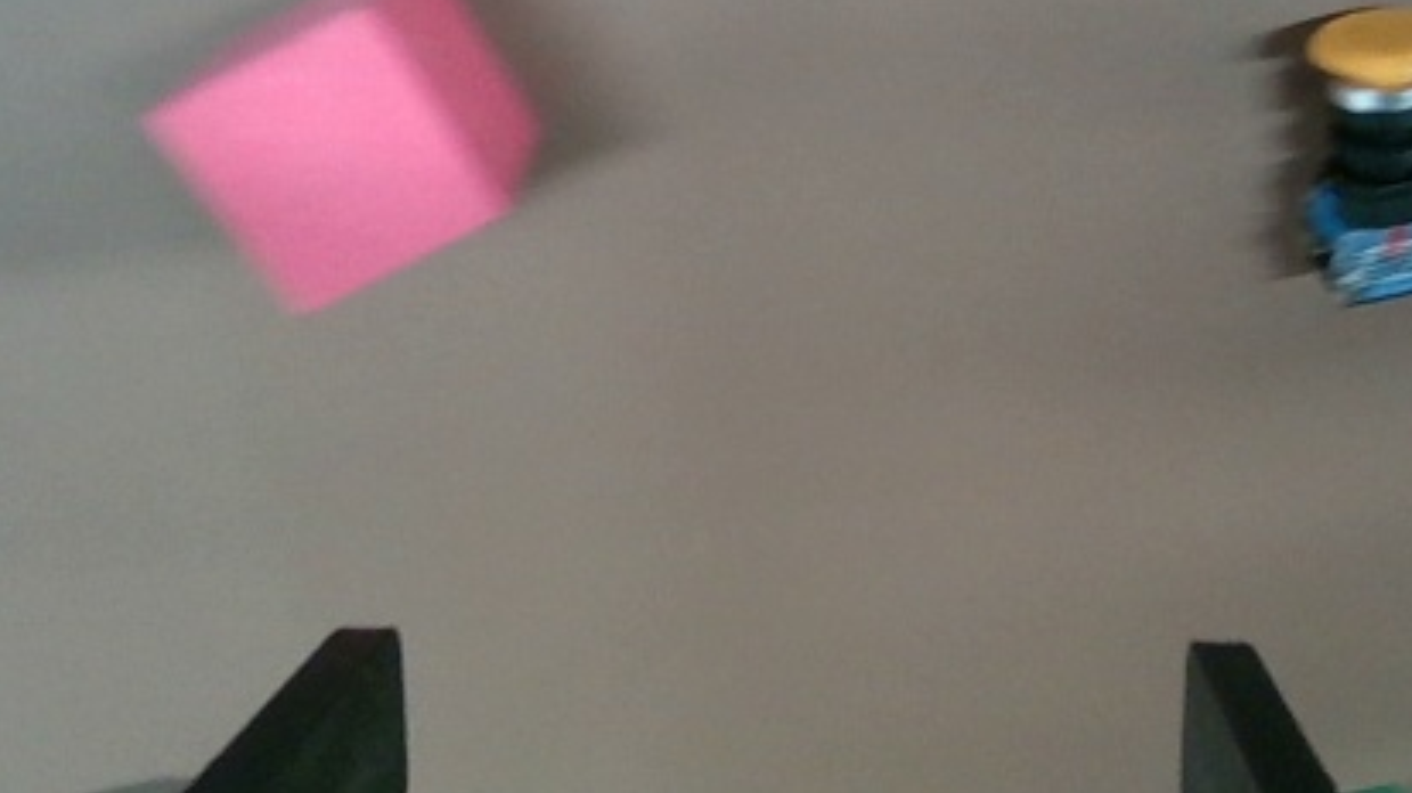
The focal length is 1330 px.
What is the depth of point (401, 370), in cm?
40.0
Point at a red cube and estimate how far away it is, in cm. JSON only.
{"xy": [347, 128], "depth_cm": 30.5}
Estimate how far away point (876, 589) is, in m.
0.45
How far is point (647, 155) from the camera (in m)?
0.38
